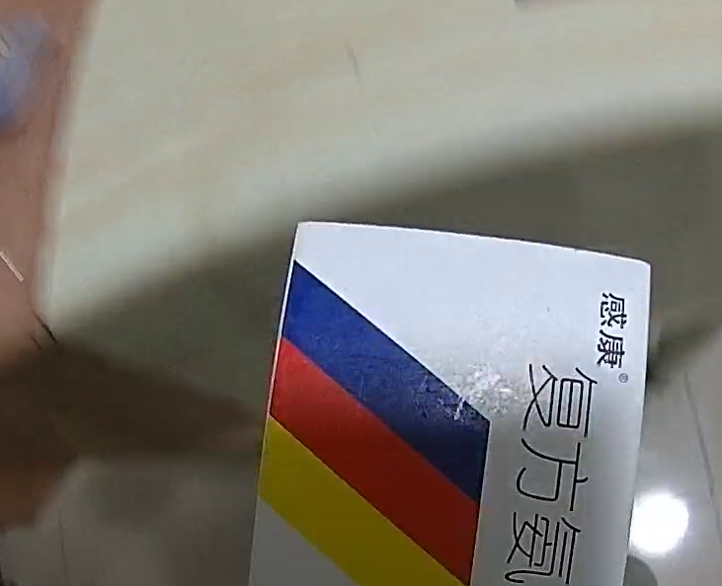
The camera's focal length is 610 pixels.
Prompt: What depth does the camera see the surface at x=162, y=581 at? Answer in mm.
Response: 797

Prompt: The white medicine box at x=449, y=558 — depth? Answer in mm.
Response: 94

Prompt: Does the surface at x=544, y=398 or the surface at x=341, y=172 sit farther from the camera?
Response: surface at x=341, y=172

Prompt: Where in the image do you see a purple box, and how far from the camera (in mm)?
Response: No purple box visible

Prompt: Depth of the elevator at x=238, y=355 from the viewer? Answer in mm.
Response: Elevator not visible

